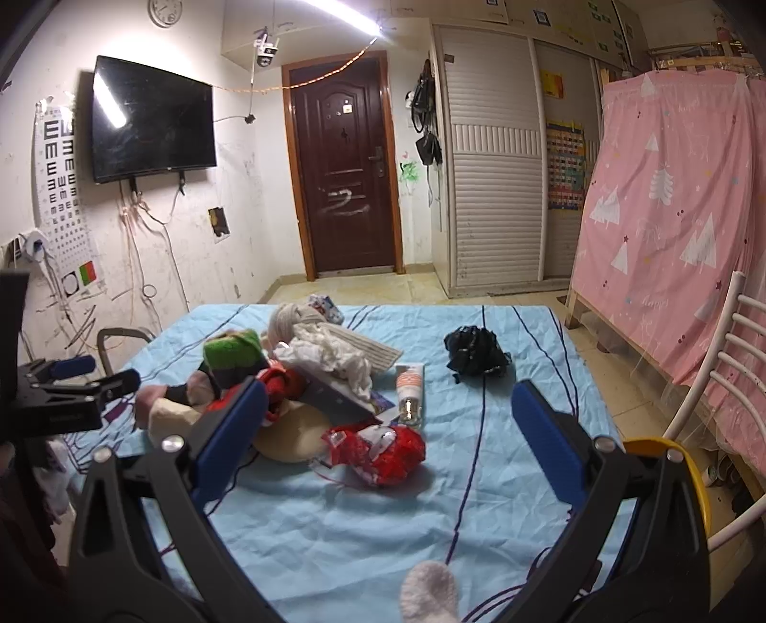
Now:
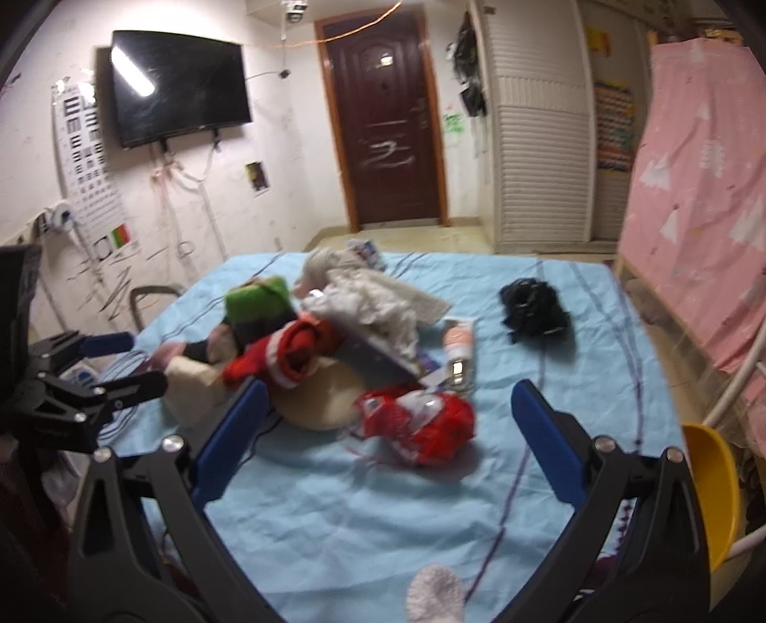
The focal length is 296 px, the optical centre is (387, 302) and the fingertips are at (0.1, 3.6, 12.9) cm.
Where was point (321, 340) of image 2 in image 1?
[289, 386]
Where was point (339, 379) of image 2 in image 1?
[306, 419]
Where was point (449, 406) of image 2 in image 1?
[401, 435]
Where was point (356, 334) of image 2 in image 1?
[320, 380]
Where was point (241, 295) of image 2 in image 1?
[218, 345]
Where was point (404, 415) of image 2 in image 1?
[364, 445]
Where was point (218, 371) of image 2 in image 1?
[199, 412]
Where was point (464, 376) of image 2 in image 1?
[414, 413]
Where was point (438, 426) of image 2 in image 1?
[393, 452]
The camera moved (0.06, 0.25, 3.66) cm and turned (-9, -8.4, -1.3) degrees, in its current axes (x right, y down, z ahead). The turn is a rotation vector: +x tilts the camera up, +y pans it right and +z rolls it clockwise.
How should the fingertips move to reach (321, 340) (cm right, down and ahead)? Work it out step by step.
Same point in image 1: (289, 386)
Lens distortion: too large to triangulate
Depth ≈ 20.9 cm
Right of the camera ≈ -4.8 cm
Down from the camera ≈ 2.8 cm
Offset = (right, down, depth) - fingertips = (-4.8, 2.8, 20.9) - (0.1, 3.6, 12.9) = (-4.9, -0.8, 8.0) cm
Would closing now pinch that exact spot? no
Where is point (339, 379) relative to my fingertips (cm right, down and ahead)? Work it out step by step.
Same point in image 1: (306, 419)
Lens distortion: too large to triangulate
Depth ≈ 19.6 cm
Right of the camera ≈ -3.3 cm
Down from the camera ≈ 5.3 cm
Offset = (right, down, depth) - fingertips = (-3.3, 5.3, 19.6) - (0.1, 3.6, 12.9) = (-3.4, 1.7, 6.7) cm
Would closing now pinch that exact spot? no
